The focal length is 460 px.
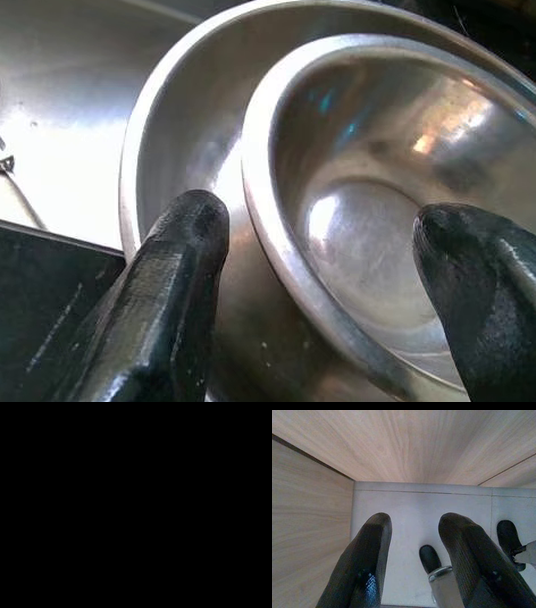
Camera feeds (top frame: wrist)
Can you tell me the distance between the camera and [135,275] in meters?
0.067

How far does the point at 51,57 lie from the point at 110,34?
69 mm

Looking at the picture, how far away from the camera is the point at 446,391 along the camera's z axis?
0.092 m

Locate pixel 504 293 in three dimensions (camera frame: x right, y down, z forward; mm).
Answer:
(36, 14, 71)

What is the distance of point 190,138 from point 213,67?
0.083 ft

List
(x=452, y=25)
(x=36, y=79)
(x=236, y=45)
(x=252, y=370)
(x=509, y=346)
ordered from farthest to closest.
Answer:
1. (x=36, y=79)
2. (x=452, y=25)
3. (x=236, y=45)
4. (x=252, y=370)
5. (x=509, y=346)

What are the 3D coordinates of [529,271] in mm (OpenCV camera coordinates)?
(39, 11, 69)

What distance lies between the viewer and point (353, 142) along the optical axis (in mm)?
165

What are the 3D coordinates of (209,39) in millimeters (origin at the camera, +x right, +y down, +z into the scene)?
(-18, -50, 138)

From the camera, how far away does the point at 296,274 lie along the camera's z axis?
3.67 inches

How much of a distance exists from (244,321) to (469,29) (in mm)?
240

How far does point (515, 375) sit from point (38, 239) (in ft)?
0.366

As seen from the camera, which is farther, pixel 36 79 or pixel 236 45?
pixel 36 79

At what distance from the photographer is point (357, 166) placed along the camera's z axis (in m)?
0.168

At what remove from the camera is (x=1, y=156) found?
1.285 feet

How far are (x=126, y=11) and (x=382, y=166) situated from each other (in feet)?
1.479

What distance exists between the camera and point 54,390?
55 mm

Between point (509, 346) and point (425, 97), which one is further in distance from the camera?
point (425, 97)

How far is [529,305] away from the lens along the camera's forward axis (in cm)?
6.6

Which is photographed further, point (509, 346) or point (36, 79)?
point (36, 79)

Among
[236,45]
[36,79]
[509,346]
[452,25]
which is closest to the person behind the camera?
[509,346]

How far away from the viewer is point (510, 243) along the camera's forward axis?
2.97 inches

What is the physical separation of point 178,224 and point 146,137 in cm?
4.1
